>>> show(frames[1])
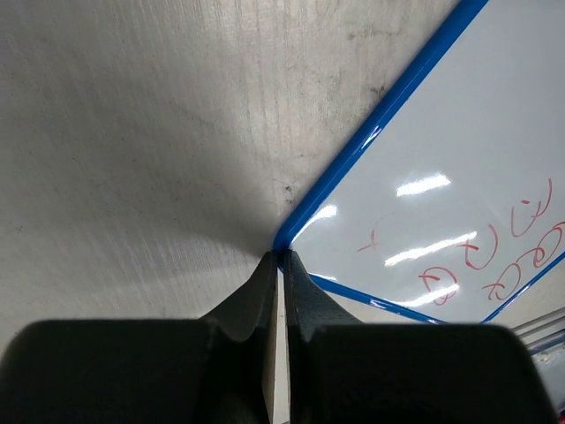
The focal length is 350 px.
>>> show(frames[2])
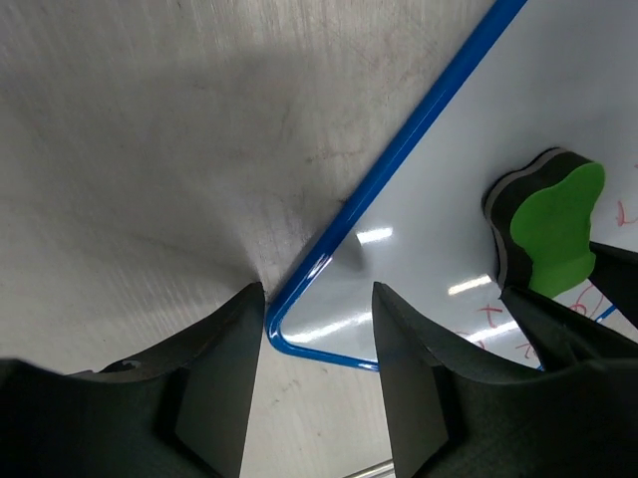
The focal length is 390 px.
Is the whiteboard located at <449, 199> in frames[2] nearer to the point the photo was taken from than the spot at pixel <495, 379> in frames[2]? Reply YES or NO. NO
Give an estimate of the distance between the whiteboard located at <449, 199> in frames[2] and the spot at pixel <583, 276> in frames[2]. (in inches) Just about 3.0 in.
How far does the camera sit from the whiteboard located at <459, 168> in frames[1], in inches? About 6.0 in from the camera.
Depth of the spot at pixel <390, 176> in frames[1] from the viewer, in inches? The spot at pixel <390, 176> in frames[1] sits about 5.7 in away.
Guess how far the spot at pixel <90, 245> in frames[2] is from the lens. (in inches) Close to 4.9 in.
